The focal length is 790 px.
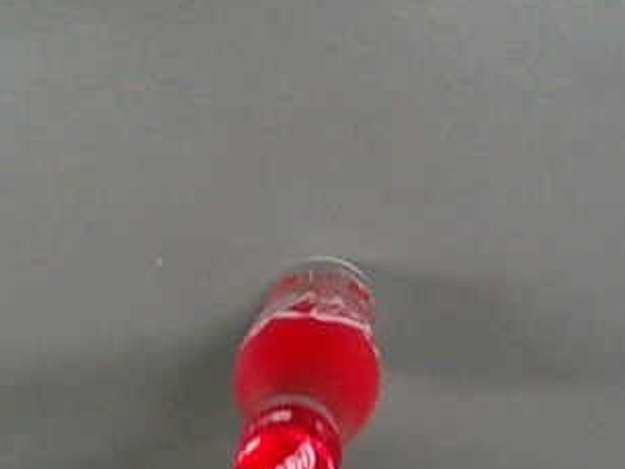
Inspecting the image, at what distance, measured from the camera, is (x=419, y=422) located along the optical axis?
14.77 inches

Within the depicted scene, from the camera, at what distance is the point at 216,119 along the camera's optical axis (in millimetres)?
363

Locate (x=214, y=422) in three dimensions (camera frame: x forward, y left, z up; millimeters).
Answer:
(380, 48, -92)

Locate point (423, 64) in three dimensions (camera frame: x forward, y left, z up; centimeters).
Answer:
(35.6, -5.0, 7.6)

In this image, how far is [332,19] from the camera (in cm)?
35.5

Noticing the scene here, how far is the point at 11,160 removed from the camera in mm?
369

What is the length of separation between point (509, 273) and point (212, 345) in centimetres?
14.4

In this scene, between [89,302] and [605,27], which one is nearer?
[605,27]

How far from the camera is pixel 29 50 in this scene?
0.363m

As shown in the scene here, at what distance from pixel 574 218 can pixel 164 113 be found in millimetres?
193

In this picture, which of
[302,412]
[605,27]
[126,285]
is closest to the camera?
[302,412]

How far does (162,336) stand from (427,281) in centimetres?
12.8

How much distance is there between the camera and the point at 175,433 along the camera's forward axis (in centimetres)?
38.2

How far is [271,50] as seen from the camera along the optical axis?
358mm

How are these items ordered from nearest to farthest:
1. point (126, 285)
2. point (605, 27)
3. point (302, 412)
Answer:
point (302, 412) → point (605, 27) → point (126, 285)

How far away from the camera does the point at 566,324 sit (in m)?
0.366

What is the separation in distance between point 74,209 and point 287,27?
0.129m

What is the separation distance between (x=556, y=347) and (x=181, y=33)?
8.86 inches

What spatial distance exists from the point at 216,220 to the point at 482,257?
124mm

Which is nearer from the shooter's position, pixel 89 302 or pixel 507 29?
pixel 507 29

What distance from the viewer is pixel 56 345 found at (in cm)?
37.9

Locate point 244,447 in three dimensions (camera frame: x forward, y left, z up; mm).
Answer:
(189, 16, -52)
